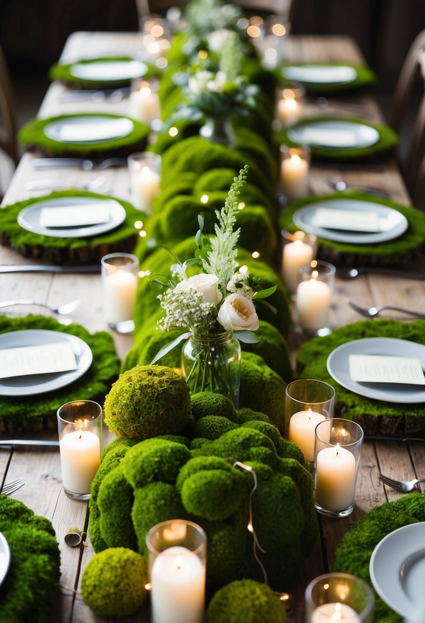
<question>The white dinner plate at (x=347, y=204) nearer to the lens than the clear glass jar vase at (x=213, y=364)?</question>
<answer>no</answer>
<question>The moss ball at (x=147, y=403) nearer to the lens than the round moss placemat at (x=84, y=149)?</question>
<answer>yes</answer>
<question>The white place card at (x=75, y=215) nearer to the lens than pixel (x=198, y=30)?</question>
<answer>yes</answer>
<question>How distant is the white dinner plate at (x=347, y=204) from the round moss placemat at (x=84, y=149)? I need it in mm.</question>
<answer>It comes to 662 mm.</answer>
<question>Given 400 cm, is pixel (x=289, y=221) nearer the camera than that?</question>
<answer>yes</answer>
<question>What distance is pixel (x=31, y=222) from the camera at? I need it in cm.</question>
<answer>Around 234.2 cm.</answer>
